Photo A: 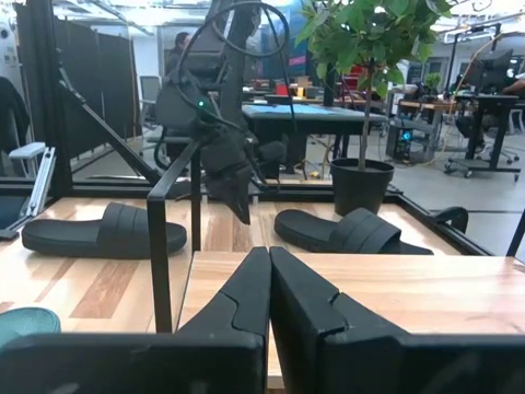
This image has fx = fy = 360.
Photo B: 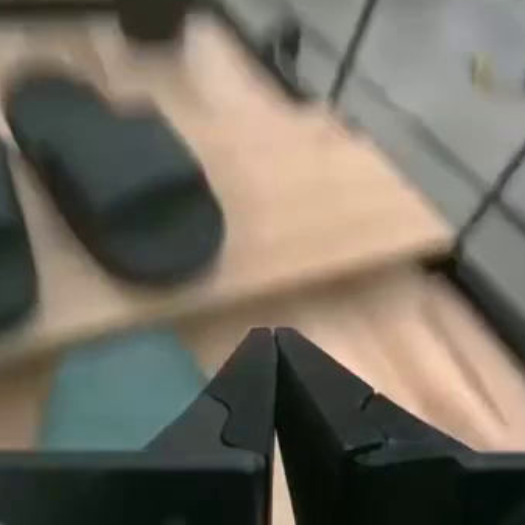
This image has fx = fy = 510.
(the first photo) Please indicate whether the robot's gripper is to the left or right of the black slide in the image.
left
